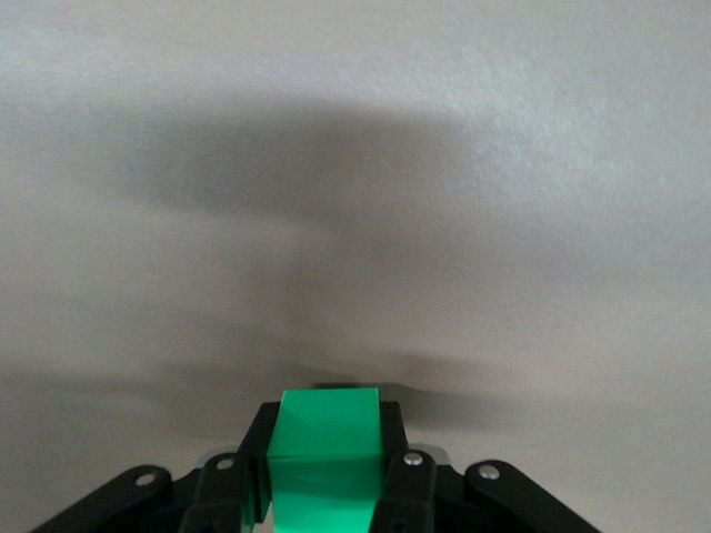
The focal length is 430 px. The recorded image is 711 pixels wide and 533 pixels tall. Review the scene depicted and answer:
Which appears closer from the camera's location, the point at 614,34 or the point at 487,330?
the point at 614,34

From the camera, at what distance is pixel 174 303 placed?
165mm

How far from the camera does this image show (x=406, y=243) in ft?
0.494

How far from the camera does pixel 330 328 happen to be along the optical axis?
0.530ft

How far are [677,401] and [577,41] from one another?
0.433ft

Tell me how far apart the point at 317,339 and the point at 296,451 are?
4.7 cm

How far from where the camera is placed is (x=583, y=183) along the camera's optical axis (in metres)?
0.140

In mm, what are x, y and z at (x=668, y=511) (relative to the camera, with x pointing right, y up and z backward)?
(124, -97, -171)

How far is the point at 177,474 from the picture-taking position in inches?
7.38

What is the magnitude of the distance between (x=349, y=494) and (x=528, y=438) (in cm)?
8.1

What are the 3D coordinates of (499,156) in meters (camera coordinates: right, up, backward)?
(0.046, 0.037, -0.140)

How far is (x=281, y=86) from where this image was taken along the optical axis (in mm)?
140

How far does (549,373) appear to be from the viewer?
0.522 feet

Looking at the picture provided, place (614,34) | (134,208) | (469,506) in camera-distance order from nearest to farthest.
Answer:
(469,506) < (614,34) < (134,208)

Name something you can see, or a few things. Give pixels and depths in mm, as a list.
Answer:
- green cube (324, 453): 123 mm

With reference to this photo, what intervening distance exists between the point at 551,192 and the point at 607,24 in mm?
51

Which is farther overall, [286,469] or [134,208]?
[134,208]

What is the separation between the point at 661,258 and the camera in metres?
0.144
